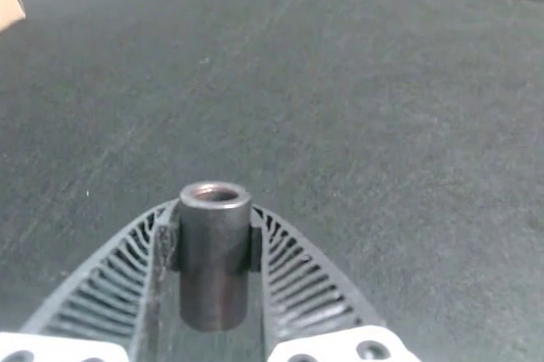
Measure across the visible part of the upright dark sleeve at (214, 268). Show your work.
Physical size ≈ 4.2 cm
Edge pixels: (214, 181), (214, 331)
Apparent size = 331 − 181 = 150 px
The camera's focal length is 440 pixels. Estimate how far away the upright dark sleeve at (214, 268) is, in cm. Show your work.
Depth = focal length × physical size ÷ apparent size = 440 × 4.2 ÷ 150 = 12.3 cm
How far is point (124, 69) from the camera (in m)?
0.328
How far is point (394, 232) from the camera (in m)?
0.221
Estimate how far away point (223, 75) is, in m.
0.315
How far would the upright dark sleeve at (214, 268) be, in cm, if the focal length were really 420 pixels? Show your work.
Depth = focal length × physical size ÷ apparent size = 420 × 4.2 ÷ 150 = 11.8 cm
